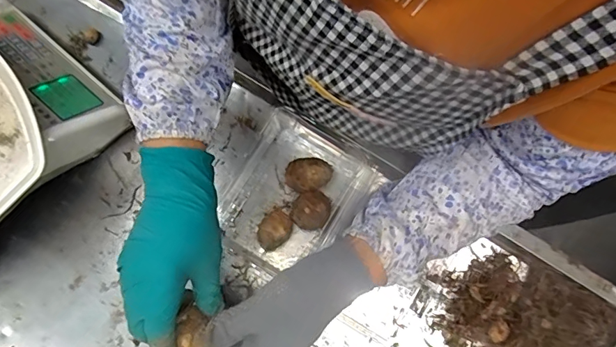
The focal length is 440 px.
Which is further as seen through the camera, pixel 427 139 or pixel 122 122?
pixel 122 122

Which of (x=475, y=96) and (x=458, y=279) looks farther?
(x=458, y=279)

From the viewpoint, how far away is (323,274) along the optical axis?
13.92 inches

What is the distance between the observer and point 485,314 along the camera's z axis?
0.484m

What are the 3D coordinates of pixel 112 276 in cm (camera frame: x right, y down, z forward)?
(-22.7, 12.0, 51.1)

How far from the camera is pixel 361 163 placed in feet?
1.741

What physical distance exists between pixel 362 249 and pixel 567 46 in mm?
206

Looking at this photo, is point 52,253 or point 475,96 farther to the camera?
point 52,253

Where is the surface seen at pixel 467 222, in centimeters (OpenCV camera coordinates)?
(13.3, 4.1, 36.8)

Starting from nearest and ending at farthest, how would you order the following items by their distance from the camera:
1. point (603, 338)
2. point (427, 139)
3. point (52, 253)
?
point (427, 139) < point (603, 338) < point (52, 253)

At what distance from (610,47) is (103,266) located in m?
0.519

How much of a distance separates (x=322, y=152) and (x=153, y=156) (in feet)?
0.775

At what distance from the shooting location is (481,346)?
494 millimetres

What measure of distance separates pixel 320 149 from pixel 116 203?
25.4 centimetres

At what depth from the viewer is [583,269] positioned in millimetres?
489

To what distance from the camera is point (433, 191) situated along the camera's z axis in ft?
1.241

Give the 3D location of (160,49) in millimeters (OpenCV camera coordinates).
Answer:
(-117, -99, 351)

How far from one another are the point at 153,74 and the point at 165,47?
24 mm

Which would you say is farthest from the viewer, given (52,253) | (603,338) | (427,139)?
(52,253)

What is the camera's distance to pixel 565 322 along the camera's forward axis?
47.5 cm

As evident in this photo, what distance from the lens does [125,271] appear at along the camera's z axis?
1.118 ft

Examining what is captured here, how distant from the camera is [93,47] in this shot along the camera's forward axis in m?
0.578

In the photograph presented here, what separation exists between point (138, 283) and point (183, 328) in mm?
48
